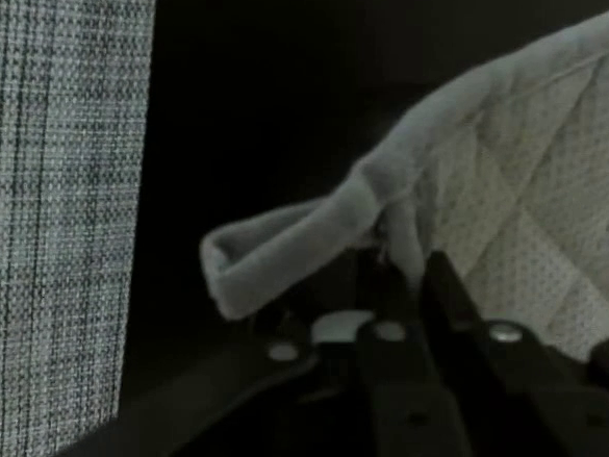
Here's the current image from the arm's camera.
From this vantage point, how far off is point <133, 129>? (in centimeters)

It's about 26.6 cm away.

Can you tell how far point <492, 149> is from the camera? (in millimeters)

170 mm, roughly.

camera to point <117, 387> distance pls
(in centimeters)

It's roughly 29.3 cm from the lens.

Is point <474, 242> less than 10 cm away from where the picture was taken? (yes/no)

No.

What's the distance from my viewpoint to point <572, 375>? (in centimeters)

About 12.4 cm.

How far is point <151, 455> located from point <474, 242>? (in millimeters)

About 104 mm, straight-line.

